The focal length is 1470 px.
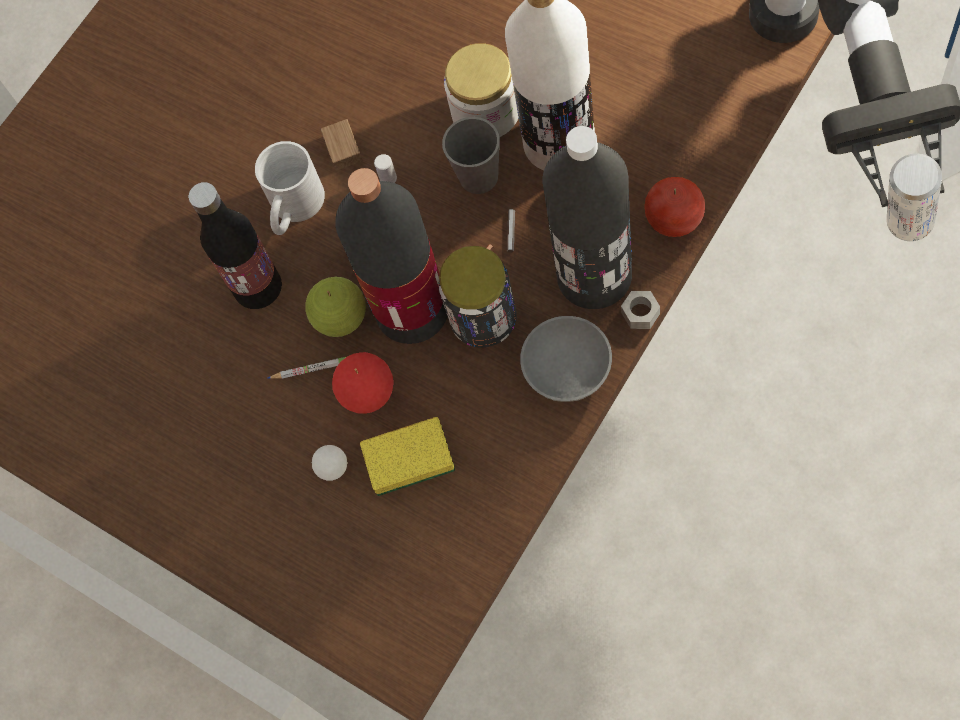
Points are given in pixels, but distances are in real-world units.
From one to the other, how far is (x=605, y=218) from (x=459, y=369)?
290 millimetres

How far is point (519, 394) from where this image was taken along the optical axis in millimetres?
1677

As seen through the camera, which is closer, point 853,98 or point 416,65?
point 416,65

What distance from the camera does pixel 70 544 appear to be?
2.647 metres

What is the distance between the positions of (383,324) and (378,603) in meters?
0.317

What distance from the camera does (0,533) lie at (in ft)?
3.861

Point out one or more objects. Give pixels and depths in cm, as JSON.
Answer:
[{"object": "ball", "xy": [329, 462], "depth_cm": 163.1}, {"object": "bowl", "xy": [566, 358], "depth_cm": 168.3}]

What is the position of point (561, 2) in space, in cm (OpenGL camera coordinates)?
(8.5, 37.4, -153.8)

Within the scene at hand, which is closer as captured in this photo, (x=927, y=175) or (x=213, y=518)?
(x=927, y=175)

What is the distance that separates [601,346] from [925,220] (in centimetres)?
37.9

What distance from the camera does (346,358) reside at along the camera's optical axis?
65.34 inches

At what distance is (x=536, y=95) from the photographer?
5.324 ft

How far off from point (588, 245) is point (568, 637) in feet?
3.618

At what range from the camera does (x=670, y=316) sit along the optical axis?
2681 mm

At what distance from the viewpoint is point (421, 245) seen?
1.542 meters

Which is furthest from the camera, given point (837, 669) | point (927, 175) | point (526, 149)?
point (837, 669)

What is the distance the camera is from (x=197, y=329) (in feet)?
5.755

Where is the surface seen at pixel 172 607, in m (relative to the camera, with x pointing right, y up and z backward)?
(-0.540, -0.435, -2.582)
